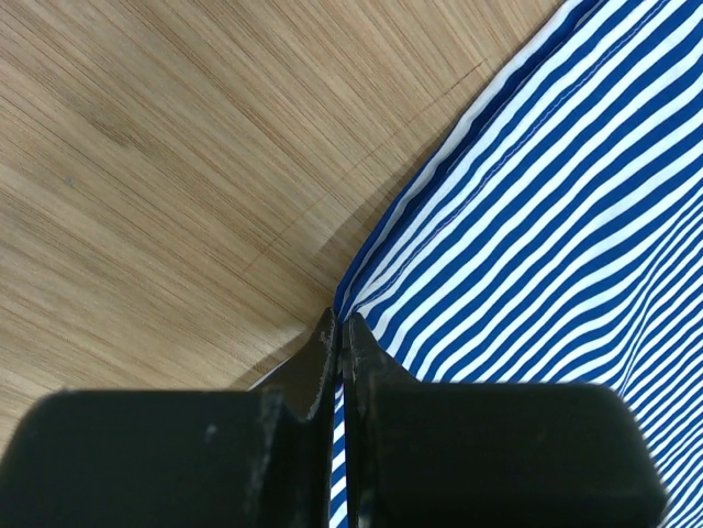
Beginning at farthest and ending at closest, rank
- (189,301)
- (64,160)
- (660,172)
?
(660,172) → (189,301) → (64,160)

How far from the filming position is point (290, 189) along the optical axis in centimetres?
13.2

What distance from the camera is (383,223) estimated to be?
144 mm

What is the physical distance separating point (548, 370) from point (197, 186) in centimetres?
16.3

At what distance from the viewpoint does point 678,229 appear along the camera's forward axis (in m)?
0.182

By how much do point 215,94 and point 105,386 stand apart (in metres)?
0.097

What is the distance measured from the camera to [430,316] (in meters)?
0.162

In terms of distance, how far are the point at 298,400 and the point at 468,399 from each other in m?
0.047

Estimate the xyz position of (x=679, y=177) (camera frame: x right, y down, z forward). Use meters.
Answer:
(0.131, -0.036, 0.171)

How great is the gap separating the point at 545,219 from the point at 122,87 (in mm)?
144

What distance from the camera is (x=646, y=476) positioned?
0.030 metres

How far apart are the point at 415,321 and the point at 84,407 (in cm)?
13.6

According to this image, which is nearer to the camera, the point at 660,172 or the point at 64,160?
the point at 64,160

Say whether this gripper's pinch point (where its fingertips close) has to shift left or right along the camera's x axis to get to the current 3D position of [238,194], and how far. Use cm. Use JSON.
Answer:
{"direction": "left", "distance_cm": 3.0}

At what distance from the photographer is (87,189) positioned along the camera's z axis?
116 millimetres

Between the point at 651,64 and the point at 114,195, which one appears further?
the point at 651,64

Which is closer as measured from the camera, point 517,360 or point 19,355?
point 19,355

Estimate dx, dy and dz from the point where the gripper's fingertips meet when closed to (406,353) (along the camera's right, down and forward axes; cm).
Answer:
(2.4, 1.5, 1.6)

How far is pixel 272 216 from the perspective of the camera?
133mm

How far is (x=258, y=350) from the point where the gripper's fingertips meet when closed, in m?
0.031

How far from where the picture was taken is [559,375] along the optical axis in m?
0.194

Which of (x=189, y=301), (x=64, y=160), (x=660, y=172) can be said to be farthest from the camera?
(x=660, y=172)

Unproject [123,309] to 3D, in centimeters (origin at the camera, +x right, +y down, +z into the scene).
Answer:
(-6.9, 1.3, 13.0)

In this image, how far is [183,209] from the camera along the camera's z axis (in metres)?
0.125

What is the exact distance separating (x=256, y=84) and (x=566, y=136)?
107mm

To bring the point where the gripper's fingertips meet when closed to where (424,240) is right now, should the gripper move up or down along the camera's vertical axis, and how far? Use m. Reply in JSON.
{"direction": "up", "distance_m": 0.027}

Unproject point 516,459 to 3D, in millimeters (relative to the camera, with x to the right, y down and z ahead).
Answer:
(12, 14, 31)
